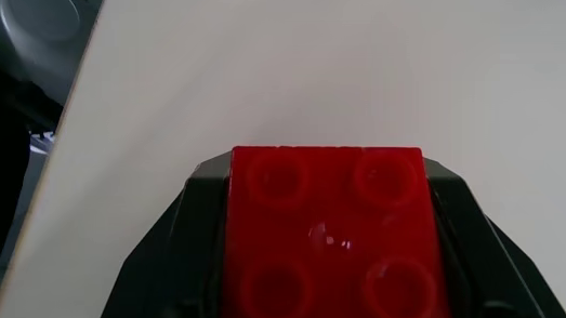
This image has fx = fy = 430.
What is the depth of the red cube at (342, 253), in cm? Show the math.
Actual span ≈ 3.3 cm
Edges: (224, 253), (439, 253)
Span in the image = 439 − 224 = 215 px
Distance = focal length × actual span / span in the image = 430 × 3.3 / 215 = 6.6 cm
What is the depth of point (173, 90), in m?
0.168
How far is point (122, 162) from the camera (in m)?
0.153
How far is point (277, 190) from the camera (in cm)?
6.8
